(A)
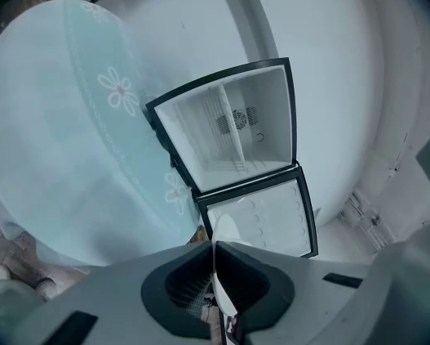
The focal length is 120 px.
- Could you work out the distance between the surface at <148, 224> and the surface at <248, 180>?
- 0.378 m.
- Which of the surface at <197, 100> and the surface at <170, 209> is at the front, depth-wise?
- The surface at <170, 209>.
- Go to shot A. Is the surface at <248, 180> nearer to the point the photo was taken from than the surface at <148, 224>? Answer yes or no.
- No.
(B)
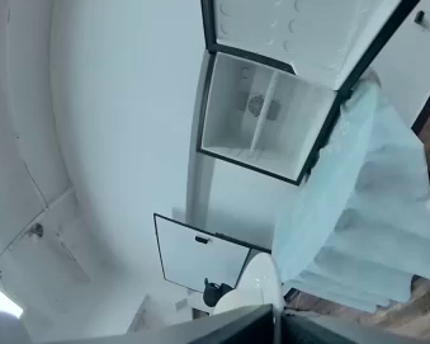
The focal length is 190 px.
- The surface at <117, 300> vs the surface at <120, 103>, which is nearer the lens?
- The surface at <120, 103>.
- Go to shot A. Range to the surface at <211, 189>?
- 0.510 m.
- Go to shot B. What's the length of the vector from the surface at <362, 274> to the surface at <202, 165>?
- 1.344 m.
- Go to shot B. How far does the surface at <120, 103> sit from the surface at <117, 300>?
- 2.833 m.
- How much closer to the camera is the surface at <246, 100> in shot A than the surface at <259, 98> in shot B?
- 0.303 m.
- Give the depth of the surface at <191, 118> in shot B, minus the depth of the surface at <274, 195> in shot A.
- 0.868 m.
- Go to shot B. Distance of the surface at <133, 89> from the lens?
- 1.355 m.
